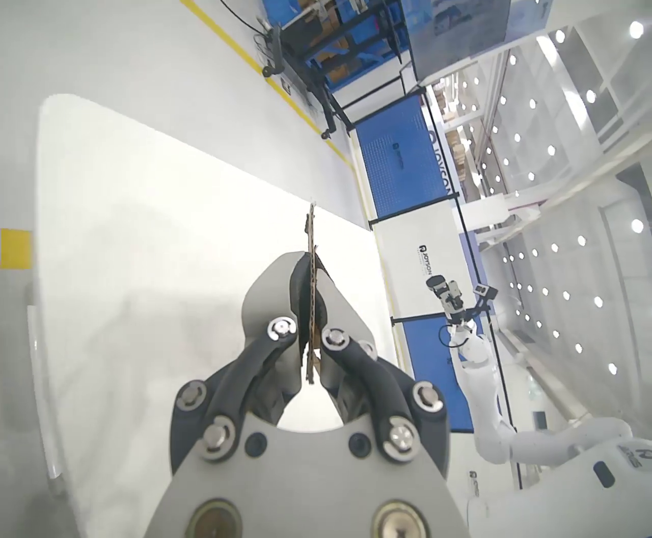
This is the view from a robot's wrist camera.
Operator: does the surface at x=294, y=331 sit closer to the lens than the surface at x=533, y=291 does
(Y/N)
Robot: Y.
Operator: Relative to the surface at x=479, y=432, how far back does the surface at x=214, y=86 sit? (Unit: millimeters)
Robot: 545 millimetres.
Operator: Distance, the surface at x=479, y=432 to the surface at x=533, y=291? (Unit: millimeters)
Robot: 6493 millimetres.
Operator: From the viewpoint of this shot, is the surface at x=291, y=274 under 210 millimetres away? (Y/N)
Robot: Y.
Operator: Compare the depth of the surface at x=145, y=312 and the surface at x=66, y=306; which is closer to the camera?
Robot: The surface at x=66, y=306.
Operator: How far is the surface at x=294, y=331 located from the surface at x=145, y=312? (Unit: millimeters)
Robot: 181 millimetres.
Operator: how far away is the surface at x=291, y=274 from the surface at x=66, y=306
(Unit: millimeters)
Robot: 170 millimetres.
